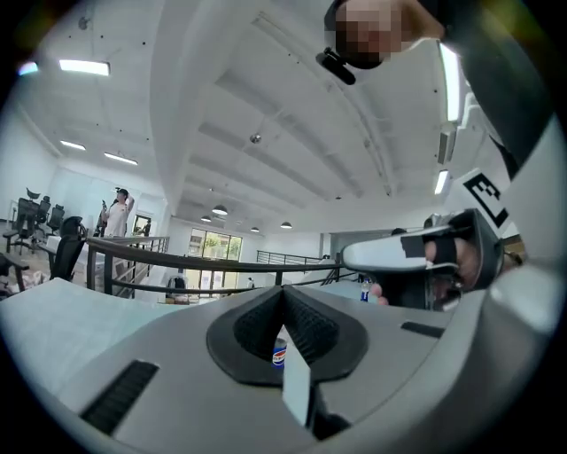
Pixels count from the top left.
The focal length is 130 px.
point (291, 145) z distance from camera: 129.6 inches
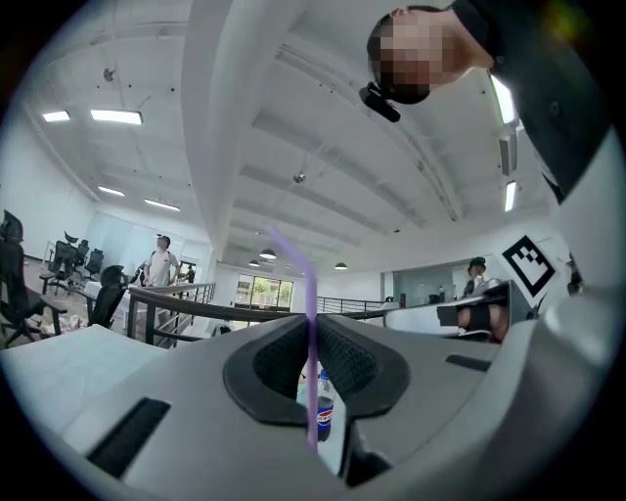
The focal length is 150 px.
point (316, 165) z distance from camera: 121.4 inches
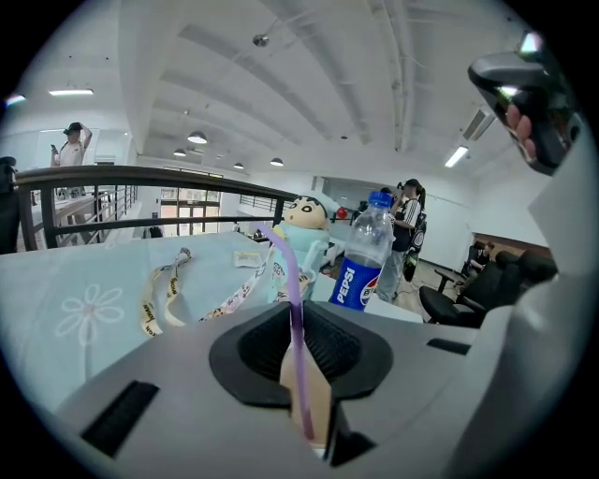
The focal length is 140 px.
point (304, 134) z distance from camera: 204.5 inches
